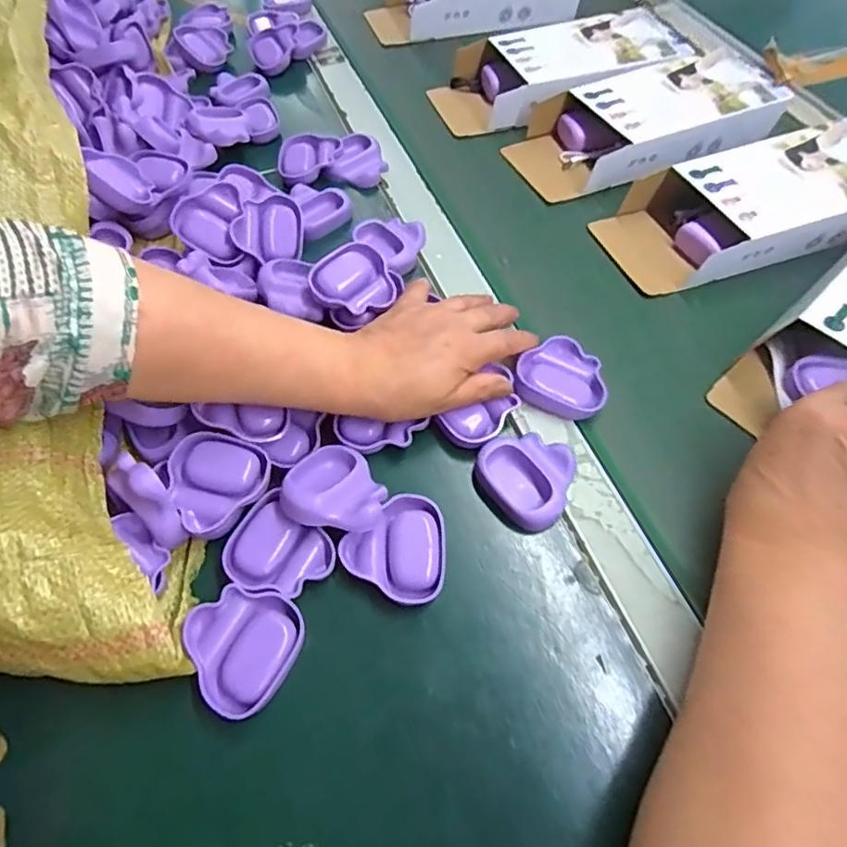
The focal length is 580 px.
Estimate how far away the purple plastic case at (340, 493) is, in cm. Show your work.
Opposite edges: (279, 492), (386, 492)
Actual size ≈ 6.8 cm
Size in the image = 386 - 279 = 107 px
Depth = focal length × actual size / size in the image = 580 × 6.8 / 107 = 36.9 cm
